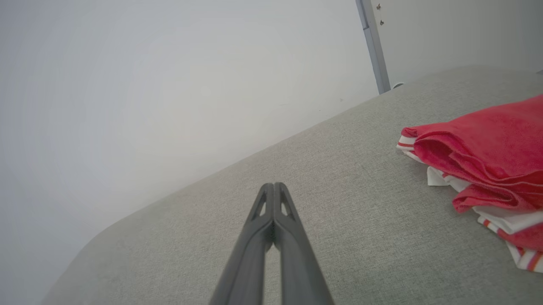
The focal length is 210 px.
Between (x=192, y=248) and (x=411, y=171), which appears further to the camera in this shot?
(x=192, y=248)

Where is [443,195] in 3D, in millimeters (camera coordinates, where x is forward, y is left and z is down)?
(188, -160, 40)

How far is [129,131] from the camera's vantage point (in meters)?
0.569

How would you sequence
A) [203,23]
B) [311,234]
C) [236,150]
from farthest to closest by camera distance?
[236,150], [203,23], [311,234]

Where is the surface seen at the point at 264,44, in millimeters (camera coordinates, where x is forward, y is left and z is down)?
(512, 13, -266)

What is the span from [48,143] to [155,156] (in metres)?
0.285

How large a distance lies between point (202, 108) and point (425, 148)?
514mm

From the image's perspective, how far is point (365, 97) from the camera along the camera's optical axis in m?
0.584

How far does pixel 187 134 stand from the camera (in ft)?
1.948

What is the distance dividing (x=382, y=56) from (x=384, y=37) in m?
0.047

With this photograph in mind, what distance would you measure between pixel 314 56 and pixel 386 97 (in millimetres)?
237

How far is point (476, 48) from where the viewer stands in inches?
21.58

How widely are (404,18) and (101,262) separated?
91.2cm

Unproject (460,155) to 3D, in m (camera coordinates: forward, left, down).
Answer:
(0.160, -0.150, 0.003)

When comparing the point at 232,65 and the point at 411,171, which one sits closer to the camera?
the point at 411,171

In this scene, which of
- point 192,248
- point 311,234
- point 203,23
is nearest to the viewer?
point 311,234

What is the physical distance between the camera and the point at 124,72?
511 mm

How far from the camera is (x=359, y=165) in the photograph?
0.262 meters

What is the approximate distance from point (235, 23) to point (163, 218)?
18.17 inches

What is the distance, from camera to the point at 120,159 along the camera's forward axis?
589mm

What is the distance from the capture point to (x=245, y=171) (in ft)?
1.302

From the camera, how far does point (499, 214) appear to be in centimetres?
15.1
